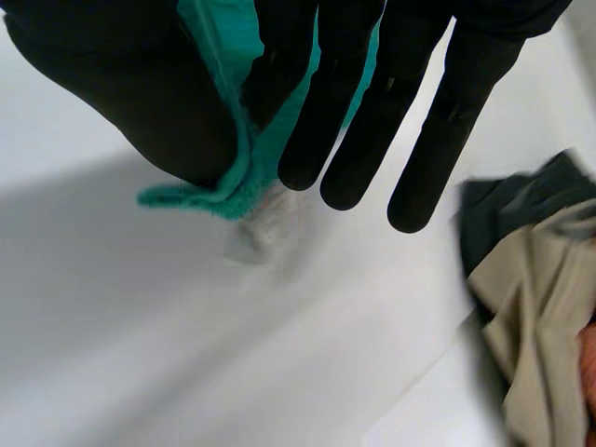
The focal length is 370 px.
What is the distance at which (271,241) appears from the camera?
0.24 metres

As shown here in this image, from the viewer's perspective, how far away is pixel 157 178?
0.701 ft

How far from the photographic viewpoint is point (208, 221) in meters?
0.22

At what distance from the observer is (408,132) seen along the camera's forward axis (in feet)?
1.04

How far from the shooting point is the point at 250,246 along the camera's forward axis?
0.23 metres

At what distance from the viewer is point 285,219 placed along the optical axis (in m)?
0.24

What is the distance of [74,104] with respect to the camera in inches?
7.88
